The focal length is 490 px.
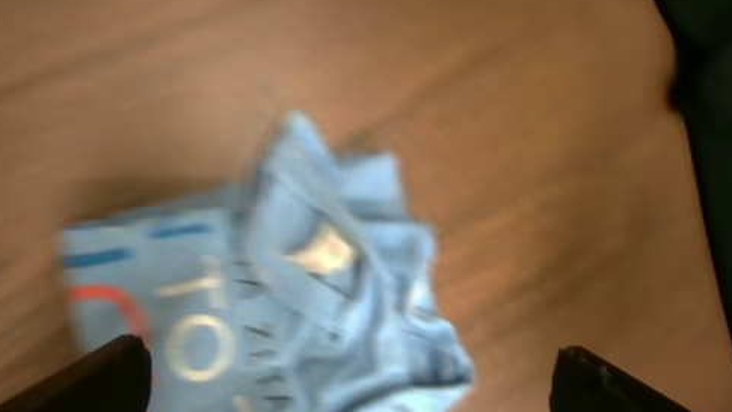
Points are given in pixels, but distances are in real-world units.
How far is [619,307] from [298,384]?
0.873ft

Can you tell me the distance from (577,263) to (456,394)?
140 millimetres

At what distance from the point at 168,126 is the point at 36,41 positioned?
0.281ft

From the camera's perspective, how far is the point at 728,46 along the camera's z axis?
38.3 centimetres

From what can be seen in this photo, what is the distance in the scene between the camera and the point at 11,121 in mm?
272

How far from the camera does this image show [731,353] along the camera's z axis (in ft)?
1.46

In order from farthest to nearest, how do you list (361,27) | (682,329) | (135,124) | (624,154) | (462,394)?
(682,329) → (624,154) → (462,394) → (361,27) → (135,124)

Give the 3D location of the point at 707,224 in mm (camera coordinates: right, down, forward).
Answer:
(295, 16, 429)

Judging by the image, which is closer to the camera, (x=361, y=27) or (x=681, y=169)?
(x=361, y=27)

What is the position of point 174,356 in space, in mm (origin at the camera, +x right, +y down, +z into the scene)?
(-117, 92, 297)

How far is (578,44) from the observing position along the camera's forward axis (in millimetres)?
381

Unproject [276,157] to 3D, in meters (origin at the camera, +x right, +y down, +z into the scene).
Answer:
(-0.058, -0.032, 0.317)

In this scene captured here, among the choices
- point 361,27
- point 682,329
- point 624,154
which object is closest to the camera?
point 361,27

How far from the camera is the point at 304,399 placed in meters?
0.32

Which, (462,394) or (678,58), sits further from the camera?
(678,58)

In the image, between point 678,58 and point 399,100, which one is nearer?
point 399,100

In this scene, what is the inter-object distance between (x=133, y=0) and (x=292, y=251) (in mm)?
182

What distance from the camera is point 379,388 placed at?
1.124 feet

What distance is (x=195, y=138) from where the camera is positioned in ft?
0.99

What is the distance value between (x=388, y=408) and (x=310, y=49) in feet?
0.82

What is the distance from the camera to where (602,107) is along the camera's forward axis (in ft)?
1.28

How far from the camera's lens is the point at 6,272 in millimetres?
276

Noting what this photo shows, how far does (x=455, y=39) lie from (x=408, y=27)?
37mm
